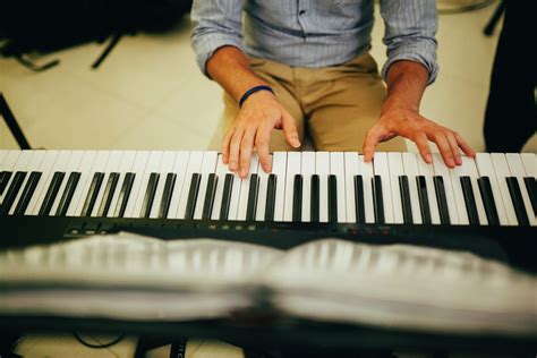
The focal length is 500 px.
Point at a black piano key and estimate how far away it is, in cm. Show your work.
Location: (518, 201)
Edge pixels: (510, 177), (525, 226)
Size in the image = √((525 - 510)² + (226 - 177)²) = 51 px
Physical size ≈ 7.2 cm
Depth = focal length · physical size / size in the image = 500 · 7.2 / 51 = 70.6 cm
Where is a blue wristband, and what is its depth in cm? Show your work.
Location: (253, 92)
Edge pixels: (239, 101), (270, 87)
Size in the image = √((270 - 239)² + (101 - 87)²) = 34 px
Physical size ≈ 5.9 cm
Depth = focal length · physical size / size in the image = 500 · 5.9 / 34 = 86.8 cm
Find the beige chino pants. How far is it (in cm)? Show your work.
Location: (323, 103)
Edge pixels: (226, 101), (380, 105)
Size in the image = √((380 - 226)² + (105 - 101)²) = 154 px
Physical size ≈ 31.9 cm
Depth = focal length · physical size / size in the image = 500 · 31.9 / 154 = 103.6 cm
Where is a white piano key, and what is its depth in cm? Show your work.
Location: (503, 185)
Edge pixels: (496, 153), (513, 224)
Size in the image = √((513 - 496)² + (224 - 153)²) = 73 px
Physical size ≈ 10.9 cm
Depth = focal length · physical size / size in the image = 500 · 10.9 / 73 = 74.7 cm
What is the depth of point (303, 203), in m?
0.718
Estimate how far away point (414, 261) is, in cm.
64.5
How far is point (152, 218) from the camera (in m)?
0.717
